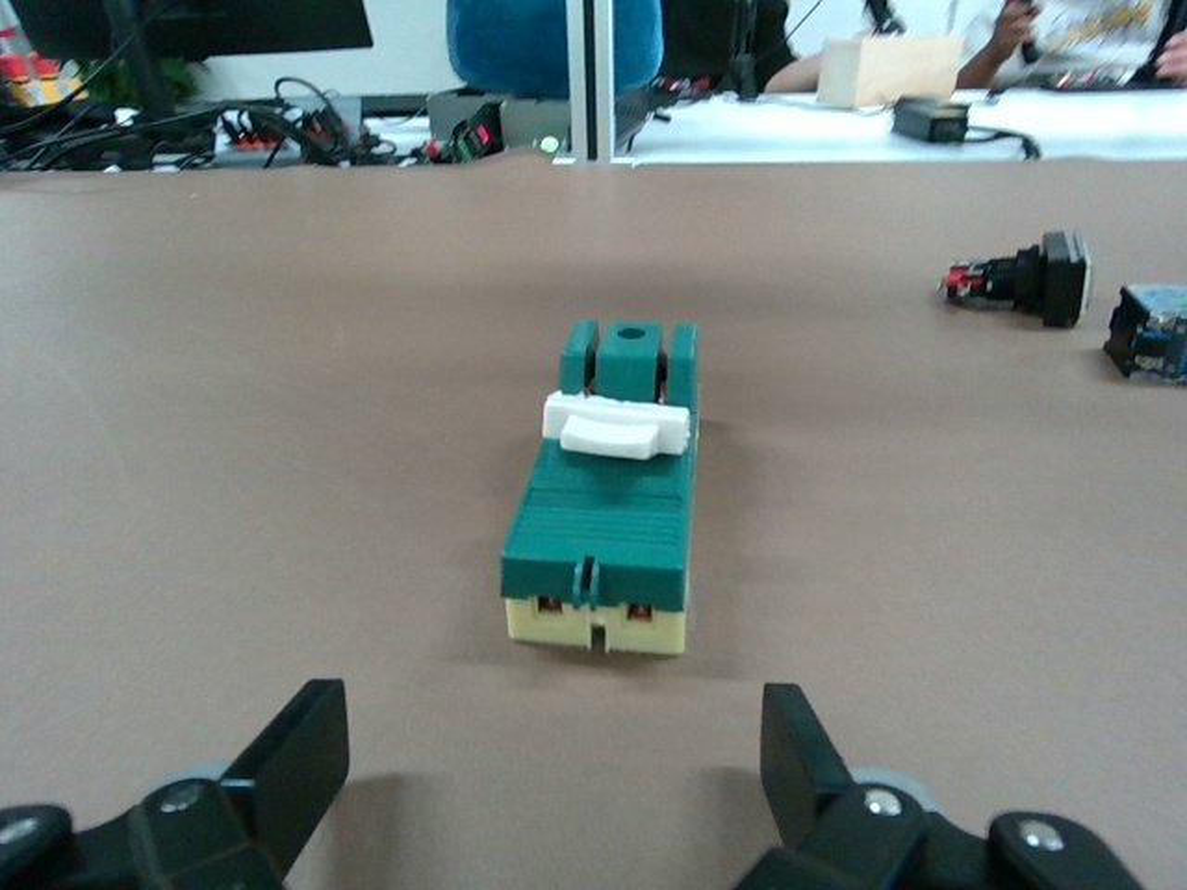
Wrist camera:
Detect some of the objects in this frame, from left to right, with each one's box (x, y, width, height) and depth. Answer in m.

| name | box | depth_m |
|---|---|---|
| green circuit breaker | [501, 319, 198, 336] | 0.167 |
| cardboard box | [818, 35, 145, 73] | 1.057 |
| black power adapter | [892, 96, 78, 47] | 0.831 |
| blue electronic component | [1104, 284, 83, 100] | 0.285 |

